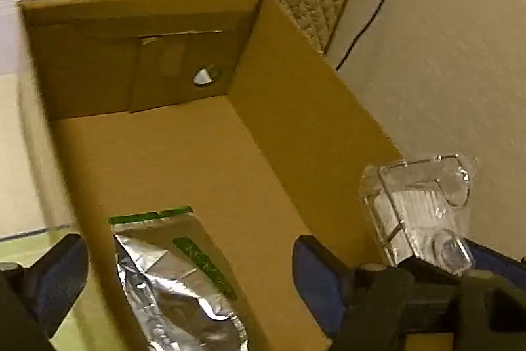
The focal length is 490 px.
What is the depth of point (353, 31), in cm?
92.1
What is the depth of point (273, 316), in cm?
34.5
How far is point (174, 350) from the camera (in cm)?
27.4
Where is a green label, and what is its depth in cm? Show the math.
Pixel: (185, 244)
Edges: (178, 237), (237, 296)
Size in pixels = sqrt((237 - 178)^2 + (296 - 237)^2) = 83 px
Real size ≈ 5.7 cm
Depth = focal length * real size / size in pixels = 490 * 5.7 / 83 = 33.7 cm
